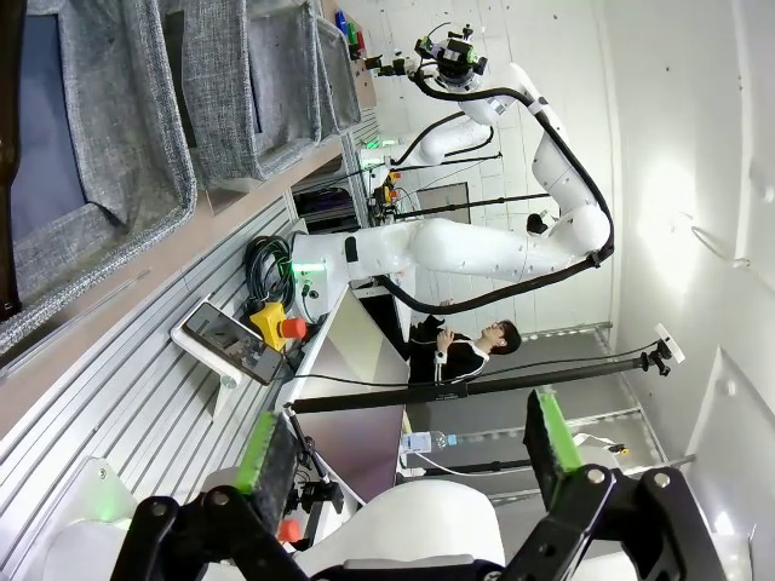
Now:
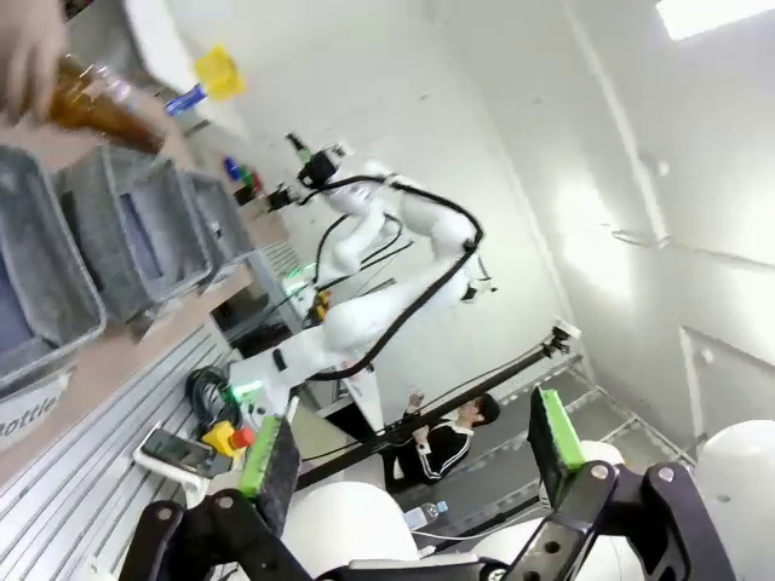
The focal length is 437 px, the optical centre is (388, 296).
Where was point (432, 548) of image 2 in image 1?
[422, 471]
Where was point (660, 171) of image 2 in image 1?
[766, 196]
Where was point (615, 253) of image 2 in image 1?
[687, 247]
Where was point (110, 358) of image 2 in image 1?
[181, 233]
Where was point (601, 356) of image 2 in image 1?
[630, 334]
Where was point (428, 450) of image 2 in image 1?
[444, 360]
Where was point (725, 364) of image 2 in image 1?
[743, 405]
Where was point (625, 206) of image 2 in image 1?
[717, 209]
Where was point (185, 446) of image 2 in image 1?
[234, 331]
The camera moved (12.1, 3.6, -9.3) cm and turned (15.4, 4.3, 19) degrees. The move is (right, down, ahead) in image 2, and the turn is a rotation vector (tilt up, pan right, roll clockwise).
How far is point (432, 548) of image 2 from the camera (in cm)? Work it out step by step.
Same point in image 1: (422, 471)
Lens distortion: too large to triangulate
Estimated depth ≈ 138.2 cm
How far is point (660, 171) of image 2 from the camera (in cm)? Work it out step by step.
Same point in image 1: (766, 196)
Lens distortion: too large to triangulate
Estimated depth ≈ 177.5 cm
